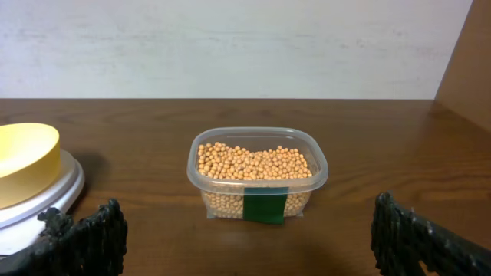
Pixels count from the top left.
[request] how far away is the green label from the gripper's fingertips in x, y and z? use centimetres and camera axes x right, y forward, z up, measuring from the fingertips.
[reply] (2.2, 17.7, -4.2)
